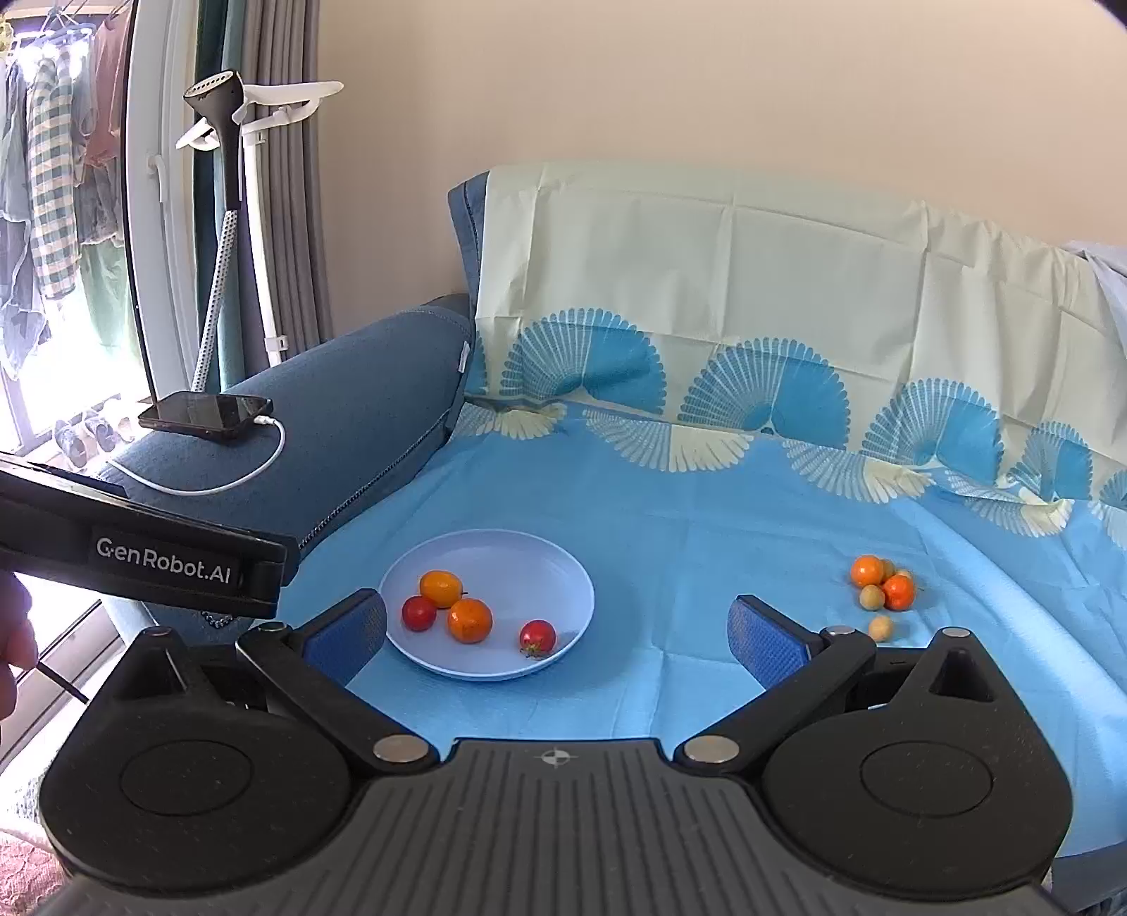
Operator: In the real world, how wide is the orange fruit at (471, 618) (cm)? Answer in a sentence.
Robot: The true width of the orange fruit at (471, 618) is 3.8 cm.
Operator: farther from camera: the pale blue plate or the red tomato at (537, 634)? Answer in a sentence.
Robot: For the pale blue plate versus the red tomato at (537, 634), the deeper object is the pale blue plate.
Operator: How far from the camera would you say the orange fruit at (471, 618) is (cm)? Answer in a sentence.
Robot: In this image, the depth of the orange fruit at (471, 618) is roughly 43.0 cm.
